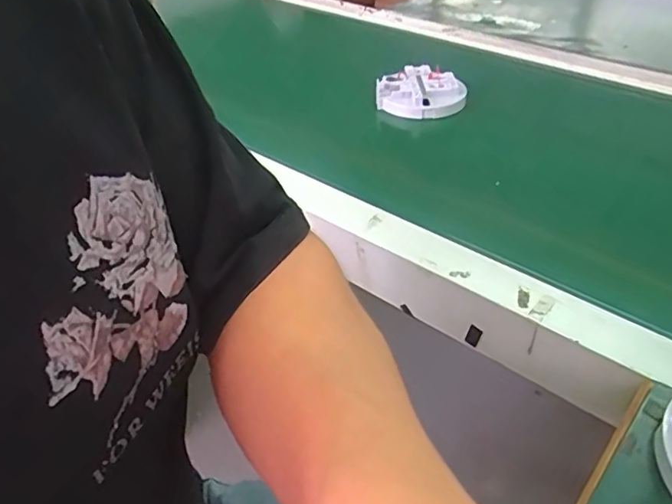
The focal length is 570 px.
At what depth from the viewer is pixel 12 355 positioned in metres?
0.300

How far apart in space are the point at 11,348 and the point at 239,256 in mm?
143

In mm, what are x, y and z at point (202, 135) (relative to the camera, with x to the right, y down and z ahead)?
(-57, -50, 242)

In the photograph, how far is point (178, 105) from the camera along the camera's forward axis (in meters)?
0.237

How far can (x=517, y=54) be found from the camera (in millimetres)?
787

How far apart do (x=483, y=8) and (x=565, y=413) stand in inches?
28.00

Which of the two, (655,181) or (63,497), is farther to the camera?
(655,181)

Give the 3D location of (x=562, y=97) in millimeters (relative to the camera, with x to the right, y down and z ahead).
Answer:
(323, -220, 796)

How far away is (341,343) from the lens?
0.225 meters

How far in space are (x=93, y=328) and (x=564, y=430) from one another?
34.9 cm

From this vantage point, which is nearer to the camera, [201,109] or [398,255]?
[201,109]

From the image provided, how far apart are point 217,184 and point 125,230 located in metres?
0.057

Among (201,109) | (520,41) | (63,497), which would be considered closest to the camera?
(201,109)

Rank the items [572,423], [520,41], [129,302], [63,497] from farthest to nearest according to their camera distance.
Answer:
[520,41]
[572,423]
[63,497]
[129,302]

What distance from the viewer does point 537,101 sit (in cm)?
89.3

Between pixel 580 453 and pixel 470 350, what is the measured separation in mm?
105

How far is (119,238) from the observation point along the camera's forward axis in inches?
7.70

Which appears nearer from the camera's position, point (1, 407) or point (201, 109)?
point (201, 109)

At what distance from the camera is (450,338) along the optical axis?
17.47 inches

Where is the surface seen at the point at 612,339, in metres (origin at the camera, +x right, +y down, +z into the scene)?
(0.176, 0.056, 0.356)

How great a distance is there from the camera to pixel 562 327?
0.370 meters

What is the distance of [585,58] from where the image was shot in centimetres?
73.0

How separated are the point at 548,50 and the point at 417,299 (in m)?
0.504
